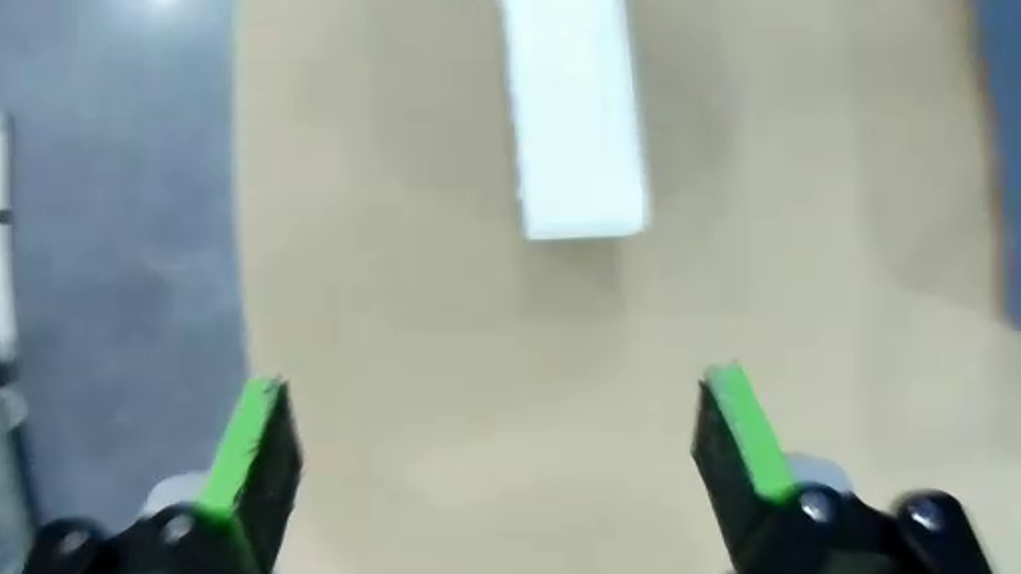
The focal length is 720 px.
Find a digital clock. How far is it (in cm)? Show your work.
Pixel: (567, 78)
Edges: (506, 86), (633, 74)
Size in the image = sqrt((633 - 506)^2 + (86 - 74)^2) = 128 px
Physical size: about 5.2 cm
Distance from the camera = focal length * physical size / size in the image = 720 * 5.2 / 128 = 29.2 cm
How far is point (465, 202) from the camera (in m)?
0.36
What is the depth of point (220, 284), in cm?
112.3
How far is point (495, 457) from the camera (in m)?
0.36
